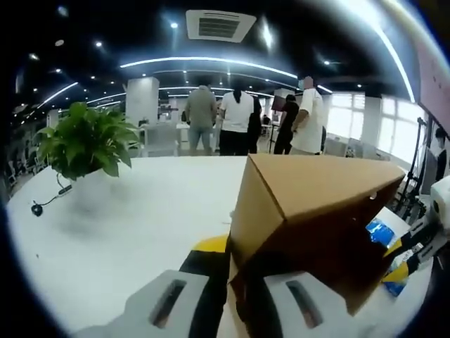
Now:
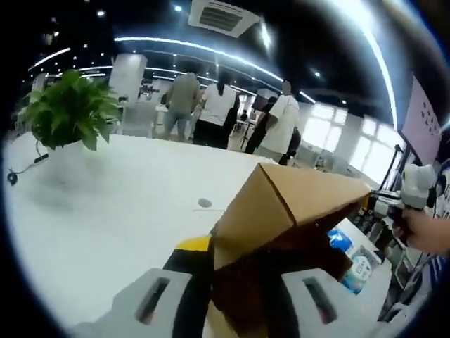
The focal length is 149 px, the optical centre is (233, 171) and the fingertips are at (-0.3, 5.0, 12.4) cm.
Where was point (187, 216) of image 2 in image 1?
[213, 225]
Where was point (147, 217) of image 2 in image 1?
[174, 234]
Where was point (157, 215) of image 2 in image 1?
[184, 231]
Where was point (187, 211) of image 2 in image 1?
[214, 221]
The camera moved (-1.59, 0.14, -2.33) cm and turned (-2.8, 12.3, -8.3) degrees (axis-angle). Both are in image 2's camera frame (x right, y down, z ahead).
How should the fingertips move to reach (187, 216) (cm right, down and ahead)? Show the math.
Same point in image 1: (213, 225)
Lens distortion: too large to triangulate
Depth ≈ 34.4 cm
Right of the camera ≈ -11.4 cm
Down from the camera ≈ 11.1 cm
Offset = (right, down, depth) - fingertips = (-11.4, 11.1, 34.4) - (-0.3, 5.0, 12.4) = (-11.1, 6.1, 22.0) cm
Between the fingers? no
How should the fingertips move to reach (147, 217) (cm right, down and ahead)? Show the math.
Same point in image 1: (174, 234)
Lens distortion: too large to triangulate
Depth ≈ 28.8 cm
Right of the camera ≈ -19.8 cm
Down from the camera ≈ 10.6 cm
Offset = (right, down, depth) - fingertips = (-19.8, 10.6, 28.8) - (-0.3, 5.0, 12.4) = (-19.5, 5.6, 16.4) cm
Between the fingers? no
